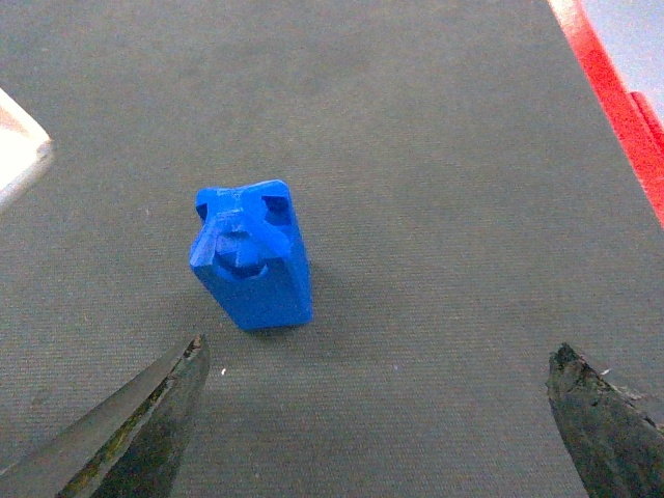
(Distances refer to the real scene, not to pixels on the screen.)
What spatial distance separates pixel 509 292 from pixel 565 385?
0.172 m

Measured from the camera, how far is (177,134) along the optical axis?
360 mm

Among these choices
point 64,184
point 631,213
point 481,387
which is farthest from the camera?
point 64,184

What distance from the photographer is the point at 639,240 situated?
0.883 feet

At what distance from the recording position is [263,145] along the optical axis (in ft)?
1.129

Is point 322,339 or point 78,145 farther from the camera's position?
point 78,145

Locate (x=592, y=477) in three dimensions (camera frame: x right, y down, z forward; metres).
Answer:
(0.053, 0.046, 0.086)

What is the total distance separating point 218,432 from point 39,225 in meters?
0.219

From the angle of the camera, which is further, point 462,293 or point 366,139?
point 366,139

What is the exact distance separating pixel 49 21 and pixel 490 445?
2.053 ft

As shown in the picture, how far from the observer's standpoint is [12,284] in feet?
0.938

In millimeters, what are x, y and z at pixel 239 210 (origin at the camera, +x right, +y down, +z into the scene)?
(-46, -21, 189)

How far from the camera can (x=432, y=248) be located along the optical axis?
0.278 metres

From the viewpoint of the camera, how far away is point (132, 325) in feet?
0.862

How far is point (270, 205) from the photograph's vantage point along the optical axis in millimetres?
201

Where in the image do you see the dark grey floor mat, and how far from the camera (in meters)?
(436,156), 0.324 meters

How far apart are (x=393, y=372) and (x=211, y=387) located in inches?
4.16

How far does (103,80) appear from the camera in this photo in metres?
0.416
